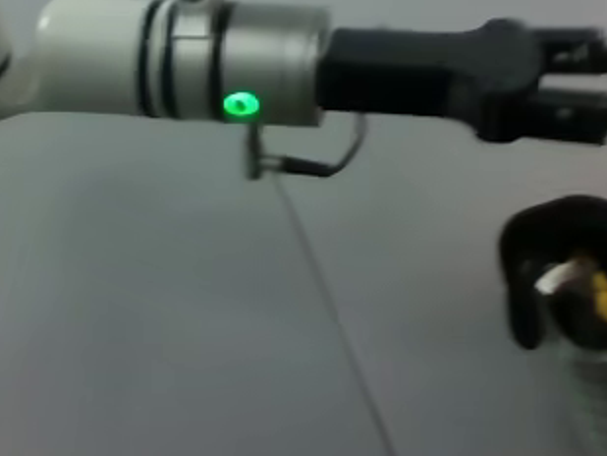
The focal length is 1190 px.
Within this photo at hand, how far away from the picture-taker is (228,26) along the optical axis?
53.9 centimetres

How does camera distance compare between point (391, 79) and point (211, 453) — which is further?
point (211, 453)

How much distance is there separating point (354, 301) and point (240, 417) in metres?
0.099

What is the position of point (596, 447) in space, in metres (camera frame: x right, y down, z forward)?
(0.149, 0.112, 0.630)

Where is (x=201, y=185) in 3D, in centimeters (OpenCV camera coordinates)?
(-6.3, -2.6, 72.9)

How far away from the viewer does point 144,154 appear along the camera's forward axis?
725 mm

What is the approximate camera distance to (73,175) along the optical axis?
28.20 inches

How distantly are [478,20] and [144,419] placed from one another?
331mm

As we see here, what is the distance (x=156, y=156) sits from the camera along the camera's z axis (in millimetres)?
726

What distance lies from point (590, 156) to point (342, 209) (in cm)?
16.9

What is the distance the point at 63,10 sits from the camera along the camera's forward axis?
55.1 cm

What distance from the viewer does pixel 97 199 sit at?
71.7 centimetres

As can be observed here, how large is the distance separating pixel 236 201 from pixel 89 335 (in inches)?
4.74

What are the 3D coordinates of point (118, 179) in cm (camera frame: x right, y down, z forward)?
(-11.3, -2.9, 72.0)

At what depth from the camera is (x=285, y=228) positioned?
0.734 metres

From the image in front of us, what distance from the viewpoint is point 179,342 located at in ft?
2.343

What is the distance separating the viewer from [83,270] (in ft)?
2.329

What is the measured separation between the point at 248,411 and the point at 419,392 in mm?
106

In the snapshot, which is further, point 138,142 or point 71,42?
point 138,142

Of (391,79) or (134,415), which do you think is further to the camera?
(134,415)

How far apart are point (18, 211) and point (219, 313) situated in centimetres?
13.6
